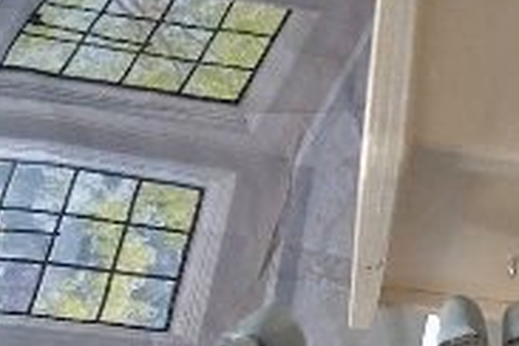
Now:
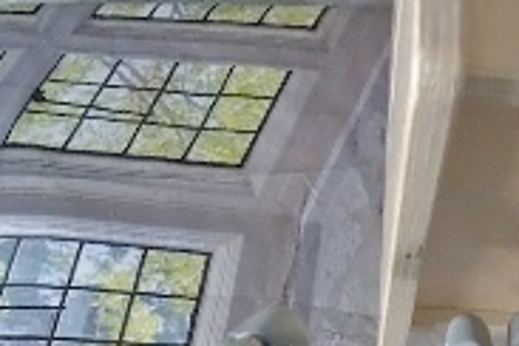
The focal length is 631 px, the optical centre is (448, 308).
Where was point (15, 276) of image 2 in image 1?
[10, 199]
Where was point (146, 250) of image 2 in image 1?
[139, 182]
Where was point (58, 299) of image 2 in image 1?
[52, 224]
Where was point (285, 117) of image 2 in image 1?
[282, 56]
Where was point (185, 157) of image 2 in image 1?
[182, 90]
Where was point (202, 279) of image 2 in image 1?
[195, 214]
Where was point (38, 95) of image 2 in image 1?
[35, 17]
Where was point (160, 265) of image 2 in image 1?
[153, 197]
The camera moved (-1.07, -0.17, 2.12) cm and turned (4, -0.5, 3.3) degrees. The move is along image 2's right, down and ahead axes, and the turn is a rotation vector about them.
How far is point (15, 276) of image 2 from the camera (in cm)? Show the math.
Match in image 1: (10, 199)
Lens distortion: small, but non-square pixels can throw off triangulation
Depth: about 68.1 cm
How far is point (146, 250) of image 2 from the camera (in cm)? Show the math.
Match in image 1: (139, 182)
Lens distortion: small, but non-square pixels can throw off triangulation
Depth: about 70.8 cm
